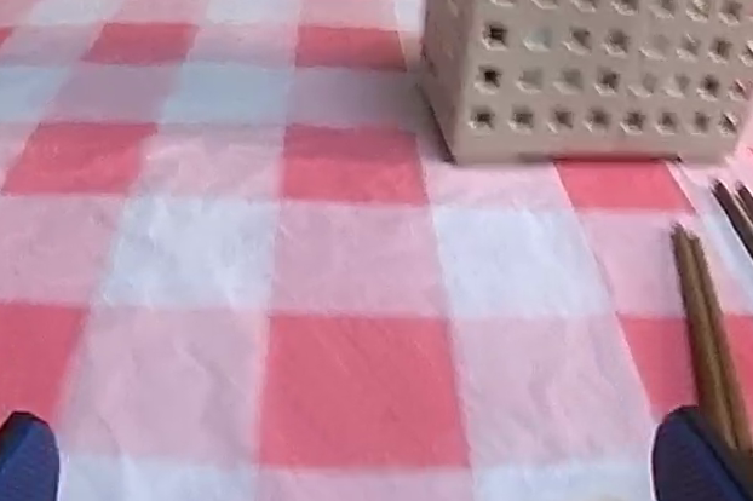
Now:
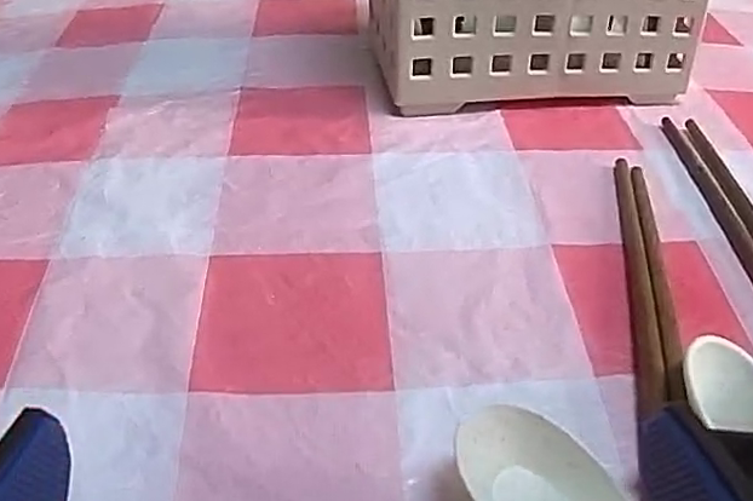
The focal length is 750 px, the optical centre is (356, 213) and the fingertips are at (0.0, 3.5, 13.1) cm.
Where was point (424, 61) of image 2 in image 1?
[485, 110]
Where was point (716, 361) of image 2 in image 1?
out of view
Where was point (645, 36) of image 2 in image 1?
[704, 99]
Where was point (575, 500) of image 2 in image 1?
out of view
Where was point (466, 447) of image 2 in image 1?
out of view
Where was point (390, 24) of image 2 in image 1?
[451, 69]
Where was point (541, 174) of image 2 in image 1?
[601, 237]
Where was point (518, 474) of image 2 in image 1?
out of view
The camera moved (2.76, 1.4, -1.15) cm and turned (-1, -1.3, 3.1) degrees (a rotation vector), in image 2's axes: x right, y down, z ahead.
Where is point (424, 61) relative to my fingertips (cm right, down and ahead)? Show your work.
Match in image 1: (485, 110)
Lens distortion: small
Without the rotation = (485, 110) rotated by (1, 1.3, -3.1) degrees = (497, 89)
Disparity in x = 497 − 424 = 73 px
Pixels from centre = 497 − 356 = 141 px
Depth = (focal length × move right − pixels from centre × move ahead) / disparity = (750 × 2.76 − 141 × (-1.15)) / 73 = (2070 − (-162.15)) / 73 = 2232.15 / 73 = 30.6 cm
Right of the camera = (x − centre x) × depth / focal length = (424 − 356) × 30.6 / 750 = 2.8 cm
Down from the camera = (y − centre y) × depth / focal length = (61 − 213) × 30.6 / 750 = -6.2 cm
Offset = (right, down, depth) − fingertips = (2.8, -6.2, 30.6) − (0.0, 3.5, 13.1) = (2.8, -9.7, 17.5) cm
Between the fingers? no
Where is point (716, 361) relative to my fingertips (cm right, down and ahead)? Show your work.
Match in image 1: out of view, so can't triangulate
Estimated depth ≈ 18.1 cm
Right of the camera ≈ 9.6 cm
Down from the camera ≈ 3.9 cm
Offset = (right, down, depth) − fingertips = (9.6, 3.9, 18.1) − (0.0, 3.5, 13.1) = (9.6, 0.4, 5.0) cm
Between the fingers? no
